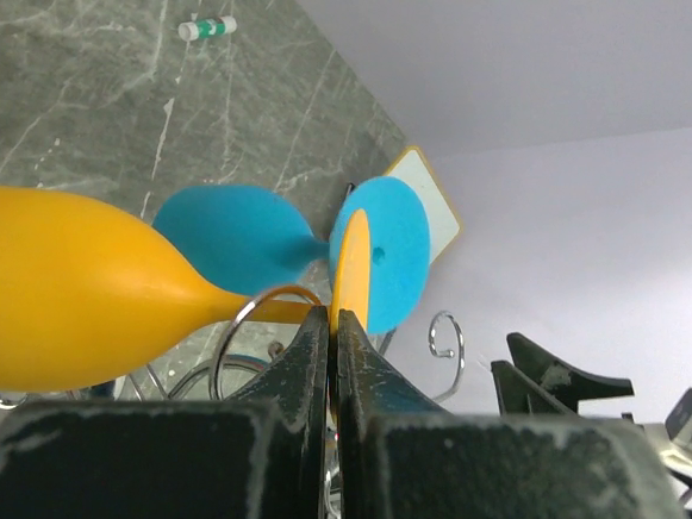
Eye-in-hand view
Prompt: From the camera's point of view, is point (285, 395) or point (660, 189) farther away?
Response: point (660, 189)

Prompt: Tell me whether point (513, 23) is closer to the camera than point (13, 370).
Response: no

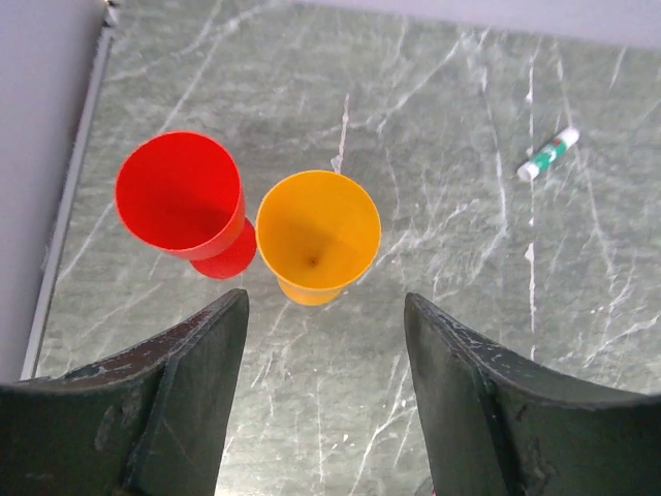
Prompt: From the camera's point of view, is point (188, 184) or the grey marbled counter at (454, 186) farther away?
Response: the grey marbled counter at (454, 186)

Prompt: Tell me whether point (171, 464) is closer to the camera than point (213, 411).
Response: yes

